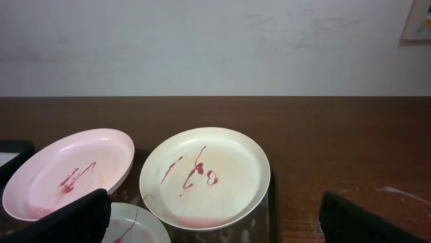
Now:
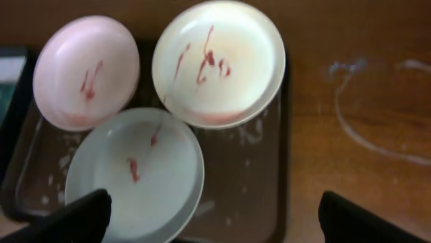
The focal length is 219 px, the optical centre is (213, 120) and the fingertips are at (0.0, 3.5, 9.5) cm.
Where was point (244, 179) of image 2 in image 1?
out of view
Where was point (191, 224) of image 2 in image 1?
out of view
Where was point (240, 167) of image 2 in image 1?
out of view
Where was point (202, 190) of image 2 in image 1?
out of view
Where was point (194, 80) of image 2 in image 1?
[180, 185]
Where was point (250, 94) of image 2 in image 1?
[236, 201]
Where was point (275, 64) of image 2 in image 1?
[261, 176]
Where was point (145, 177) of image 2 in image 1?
out of view
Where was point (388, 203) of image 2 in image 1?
out of view
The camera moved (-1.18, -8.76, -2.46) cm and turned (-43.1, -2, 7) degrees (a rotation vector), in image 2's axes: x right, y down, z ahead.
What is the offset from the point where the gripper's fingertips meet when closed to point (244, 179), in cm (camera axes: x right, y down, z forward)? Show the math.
Match in image 1: out of view, so can't triangulate
Depth by eye ≈ 28.4 cm
Right of the camera = (x - centre x) · depth / focal length = (244 - 213) · 28.4 / 219 = 4.0 cm
Down from the camera = (y - centre y) · depth / focal length = (179 - 120) · 28.4 / 219 = 7.7 cm
Offset = (right, down, depth) - fingertips = (4.0, 7.7, 28.4) - (0.0, 3.5, 9.5) = (4.0, 4.2, 18.9) cm
Between the fingers? no
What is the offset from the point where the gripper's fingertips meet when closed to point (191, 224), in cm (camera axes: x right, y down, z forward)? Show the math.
Match in image 1: out of view, so can't triangulate
Depth by eye ≈ 27.8 cm
Right of the camera = (x - centre x) · depth / focal length = (191 - 213) · 27.8 / 219 = -2.8 cm
Down from the camera = (y - centre y) · depth / focal length = (224 - 120) · 27.8 / 219 = 13.2 cm
Offset = (right, down, depth) - fingertips = (-2.8, 13.2, 27.8) - (0.0, 3.5, 9.5) = (-2.8, 9.7, 18.3) cm
Between the fingers? no
